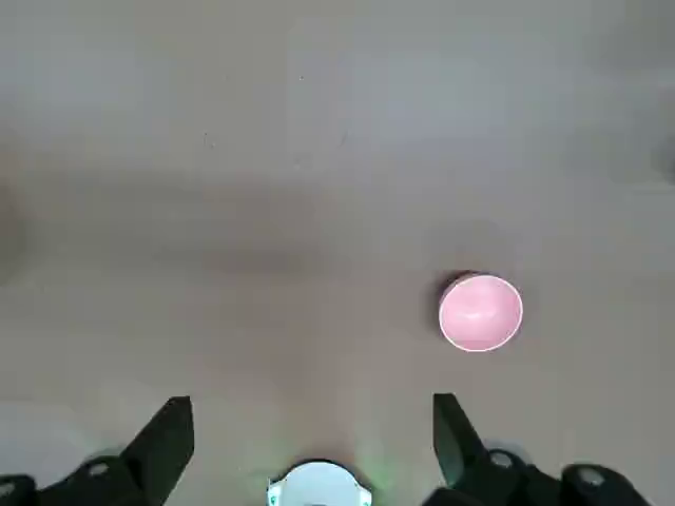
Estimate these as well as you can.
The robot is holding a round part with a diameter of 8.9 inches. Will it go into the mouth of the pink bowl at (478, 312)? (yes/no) No
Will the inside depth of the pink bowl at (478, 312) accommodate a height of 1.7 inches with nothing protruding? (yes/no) No
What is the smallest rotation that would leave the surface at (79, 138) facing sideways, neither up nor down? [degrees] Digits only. 90
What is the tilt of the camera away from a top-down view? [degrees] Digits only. 16
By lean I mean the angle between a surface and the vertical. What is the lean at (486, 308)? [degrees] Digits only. 78
